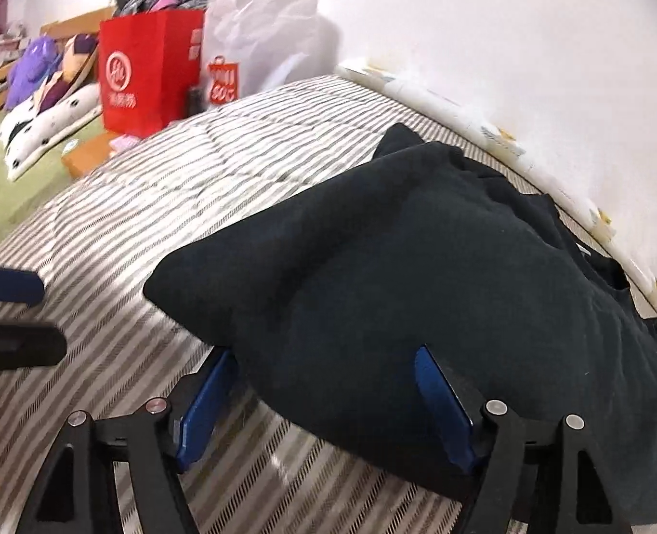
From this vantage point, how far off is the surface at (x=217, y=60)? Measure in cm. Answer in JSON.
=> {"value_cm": 43.5}
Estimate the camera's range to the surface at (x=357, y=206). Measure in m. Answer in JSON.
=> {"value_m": 0.153}
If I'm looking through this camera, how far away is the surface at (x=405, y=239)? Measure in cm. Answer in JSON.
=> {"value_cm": 15.6}
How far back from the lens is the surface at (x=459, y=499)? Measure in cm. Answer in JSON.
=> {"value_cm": 9.3}
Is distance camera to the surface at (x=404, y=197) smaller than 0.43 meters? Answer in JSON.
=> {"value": true}
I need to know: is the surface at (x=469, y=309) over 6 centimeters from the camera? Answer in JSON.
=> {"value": true}
